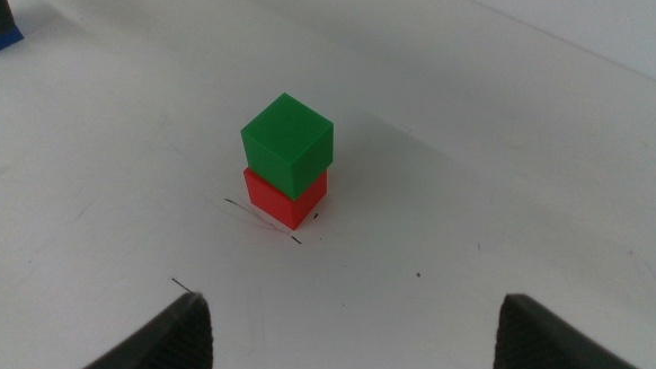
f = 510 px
Pixel column 537, row 333 and the red cube at column 285, row 201 are 12.8 inches apart.
Pixel column 515, row 354 and the green cube at column 287, row 143 are 11.0 inches apart.
Pixel column 264, row 116 and pixel column 345, row 137 are 5.6 inches apart.
Pixel column 542, row 151 and pixel column 558, row 29 are 7.0 inches apart.
The distance between the lens and the green cube at column 287, row 143 is 14.5 inches.
Comparing the red cube at column 285, row 201 and pixel column 512, row 36, the smaller distance from the camera belongs to the red cube at column 285, row 201.
